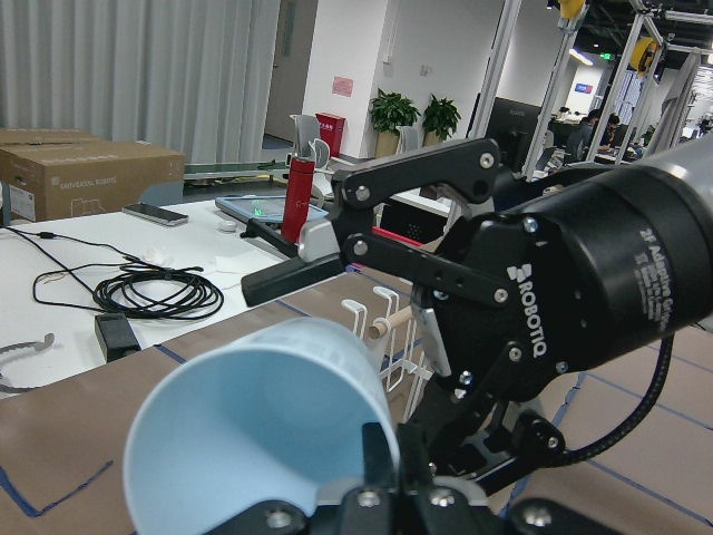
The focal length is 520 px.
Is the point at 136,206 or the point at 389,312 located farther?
the point at 136,206

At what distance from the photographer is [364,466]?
131 mm

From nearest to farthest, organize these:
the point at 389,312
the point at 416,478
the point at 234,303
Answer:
the point at 416,478 → the point at 389,312 → the point at 234,303

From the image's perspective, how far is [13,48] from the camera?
304.5cm

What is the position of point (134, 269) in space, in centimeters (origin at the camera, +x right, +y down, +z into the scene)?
(-46.2, -0.1, 106.2)

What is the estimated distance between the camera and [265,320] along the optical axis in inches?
32.51

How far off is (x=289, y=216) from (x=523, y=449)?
3.944 ft

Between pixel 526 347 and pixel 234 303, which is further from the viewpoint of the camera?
pixel 234 303

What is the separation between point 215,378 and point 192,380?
1.3cm

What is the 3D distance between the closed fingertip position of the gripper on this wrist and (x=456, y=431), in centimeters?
5.1

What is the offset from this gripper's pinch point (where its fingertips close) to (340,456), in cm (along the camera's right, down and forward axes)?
(-2.0, 1.5, 3.9)

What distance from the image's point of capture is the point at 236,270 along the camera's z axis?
1.16 metres

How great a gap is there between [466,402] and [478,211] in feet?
0.24

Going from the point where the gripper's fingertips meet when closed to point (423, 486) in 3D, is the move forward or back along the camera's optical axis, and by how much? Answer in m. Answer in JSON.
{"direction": "back", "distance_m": 0.039}

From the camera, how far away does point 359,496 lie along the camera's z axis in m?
0.11

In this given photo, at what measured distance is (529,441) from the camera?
8.49 inches

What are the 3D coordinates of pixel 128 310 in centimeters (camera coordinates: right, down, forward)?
(-40.2, 7.1, 90.2)

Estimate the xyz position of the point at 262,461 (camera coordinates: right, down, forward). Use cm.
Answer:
(-3.6, 7.1, 19.1)

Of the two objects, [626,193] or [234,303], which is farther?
[234,303]

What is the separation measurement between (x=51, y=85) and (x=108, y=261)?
287.7 cm

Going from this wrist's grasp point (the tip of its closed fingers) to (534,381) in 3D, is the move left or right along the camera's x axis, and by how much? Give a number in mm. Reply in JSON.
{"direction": "right", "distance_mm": 59}

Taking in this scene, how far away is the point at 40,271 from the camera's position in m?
0.99

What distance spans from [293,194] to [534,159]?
97.7 centimetres

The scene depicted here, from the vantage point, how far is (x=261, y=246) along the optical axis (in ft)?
4.35

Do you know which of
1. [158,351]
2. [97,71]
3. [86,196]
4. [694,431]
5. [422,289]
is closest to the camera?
[422,289]

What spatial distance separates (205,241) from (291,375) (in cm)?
114.7

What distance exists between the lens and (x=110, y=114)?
364.7 cm
